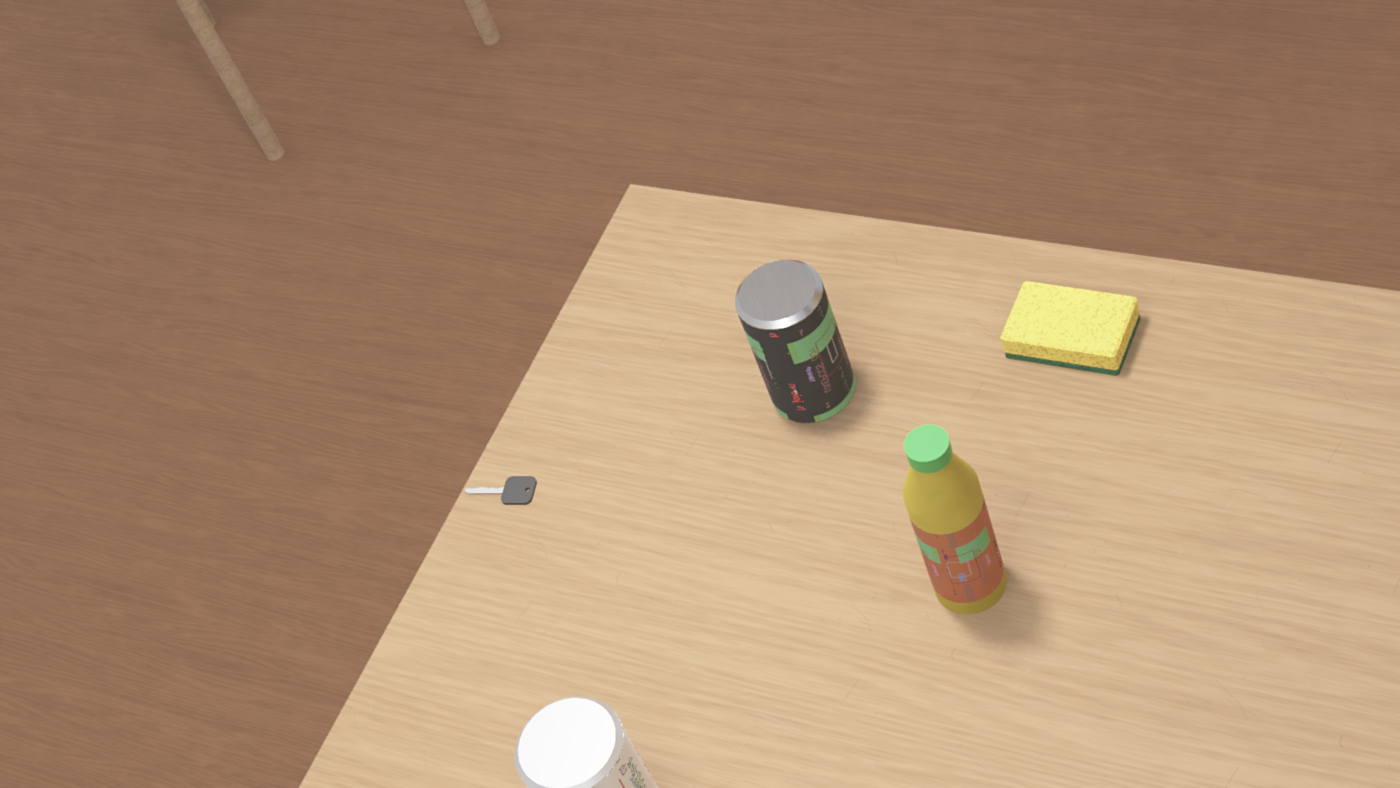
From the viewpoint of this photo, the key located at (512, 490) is six feet away.
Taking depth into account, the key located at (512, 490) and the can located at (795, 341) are one foot apart.
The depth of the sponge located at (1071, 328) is six feet.
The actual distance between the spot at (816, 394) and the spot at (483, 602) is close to one foot.
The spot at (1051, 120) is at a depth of ten feet.
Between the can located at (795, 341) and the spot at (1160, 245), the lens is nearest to the can located at (795, 341).
